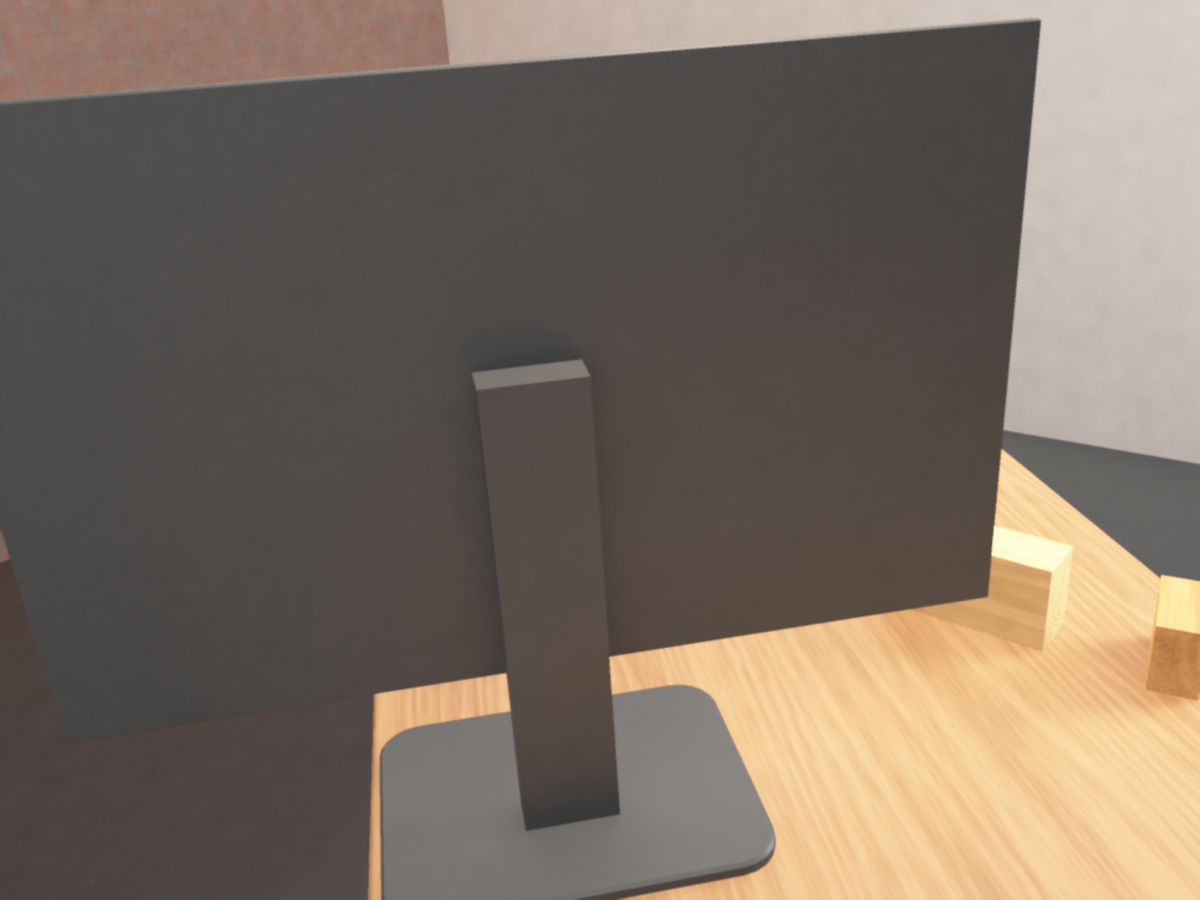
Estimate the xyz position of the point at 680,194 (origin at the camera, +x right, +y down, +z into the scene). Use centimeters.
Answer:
(3.9, -12.3, 54.6)

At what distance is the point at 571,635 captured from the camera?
23.71 inches

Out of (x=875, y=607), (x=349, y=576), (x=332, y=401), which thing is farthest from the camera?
(x=875, y=607)

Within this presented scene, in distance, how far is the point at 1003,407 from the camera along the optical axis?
2.056 feet

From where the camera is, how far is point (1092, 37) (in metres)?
2.780

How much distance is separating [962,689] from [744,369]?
313 millimetres

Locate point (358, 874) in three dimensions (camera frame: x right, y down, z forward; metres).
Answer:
(-0.393, 0.690, 1.848)

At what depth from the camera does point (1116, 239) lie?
2921mm

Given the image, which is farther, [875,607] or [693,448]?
[875,607]

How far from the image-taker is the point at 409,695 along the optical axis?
2.594ft

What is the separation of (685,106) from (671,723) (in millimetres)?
390

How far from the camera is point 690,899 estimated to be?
0.608 meters

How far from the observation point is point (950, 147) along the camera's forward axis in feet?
1.843

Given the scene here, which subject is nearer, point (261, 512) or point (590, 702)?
point (261, 512)

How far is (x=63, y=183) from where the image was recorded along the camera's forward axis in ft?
1.621

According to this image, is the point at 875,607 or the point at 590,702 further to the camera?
the point at 875,607

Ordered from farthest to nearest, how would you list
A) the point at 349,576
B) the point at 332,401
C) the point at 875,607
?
the point at 875,607 > the point at 349,576 > the point at 332,401

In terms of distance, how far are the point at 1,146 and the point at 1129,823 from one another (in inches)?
26.25

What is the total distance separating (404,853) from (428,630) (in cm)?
13.2

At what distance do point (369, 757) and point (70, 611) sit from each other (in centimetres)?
162.7

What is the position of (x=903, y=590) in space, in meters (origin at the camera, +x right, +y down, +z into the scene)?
(0.177, 0.082, 0.663)

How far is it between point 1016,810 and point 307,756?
1.712 metres

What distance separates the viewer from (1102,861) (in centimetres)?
61.5
